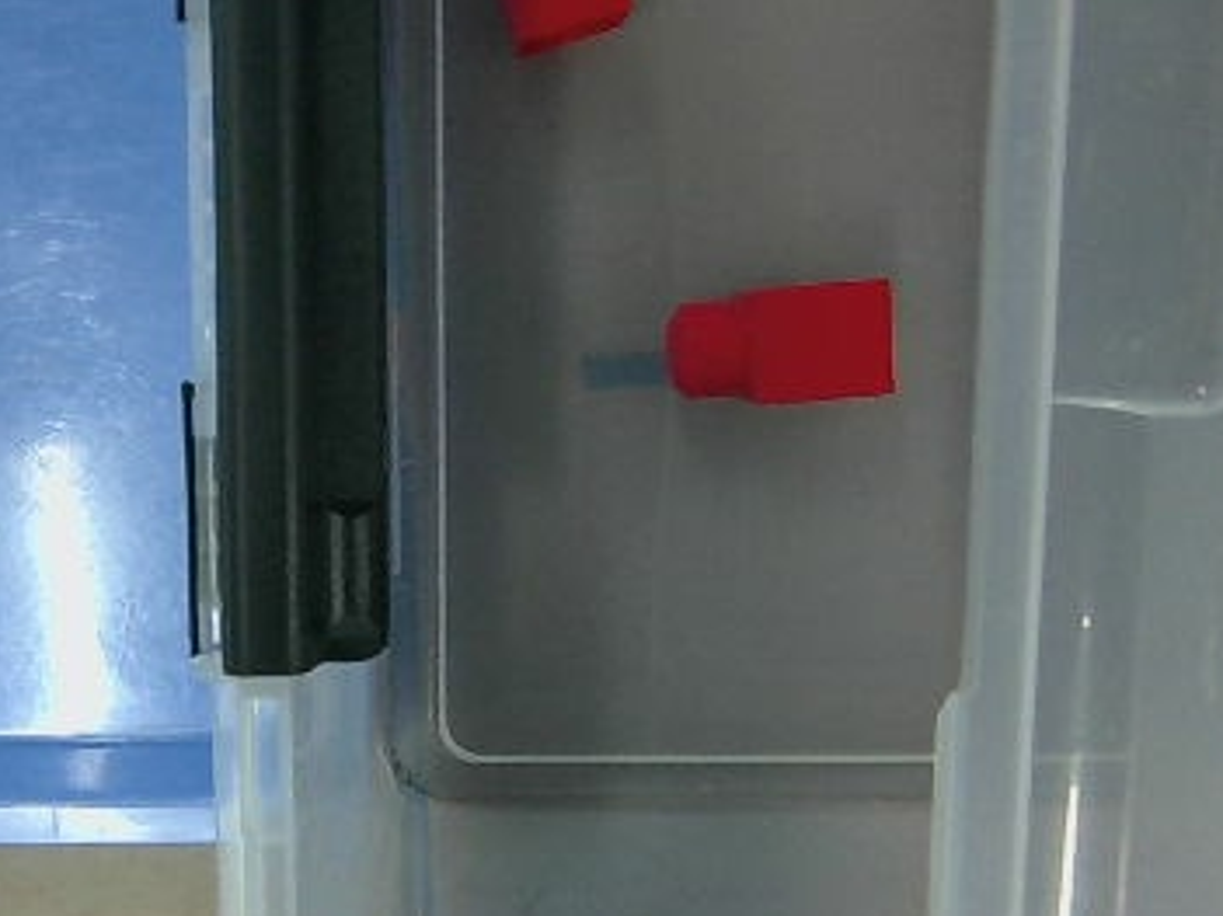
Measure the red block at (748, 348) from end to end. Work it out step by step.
Physical size ~ 6.0 cm
Edge pixels: (666, 356), (892, 335)
Size in pixels = sqrt((892 - 666)**2 + (356 - 335)**2) = 227 px
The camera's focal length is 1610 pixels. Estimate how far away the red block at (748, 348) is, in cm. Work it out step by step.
Depth = focal length * physical size / size in pixels = 1610 * 6.0 / 227 = 42.6 cm
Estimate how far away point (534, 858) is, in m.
0.481
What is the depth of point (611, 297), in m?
0.468
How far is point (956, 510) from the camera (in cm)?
47.3
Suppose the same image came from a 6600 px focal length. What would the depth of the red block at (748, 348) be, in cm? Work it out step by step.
Depth = focal length * physical size / size in pixels = 6600 * 6.0 / 227 = 174.4 cm
